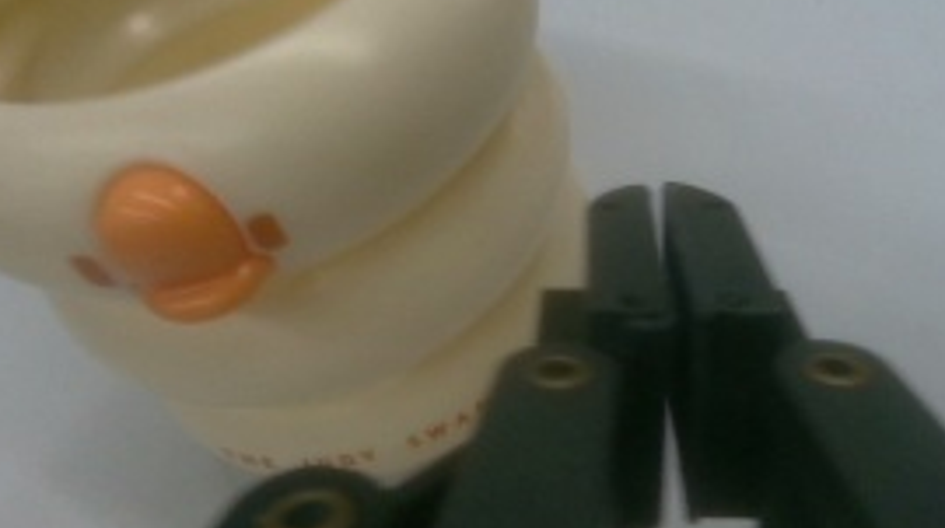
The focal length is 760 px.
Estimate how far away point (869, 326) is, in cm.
17.2
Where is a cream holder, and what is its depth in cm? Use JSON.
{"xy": [229, 120], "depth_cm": 9.3}
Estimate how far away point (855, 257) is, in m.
0.185
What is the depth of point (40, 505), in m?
0.169
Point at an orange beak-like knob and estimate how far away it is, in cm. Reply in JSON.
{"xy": [169, 232], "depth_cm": 9.1}
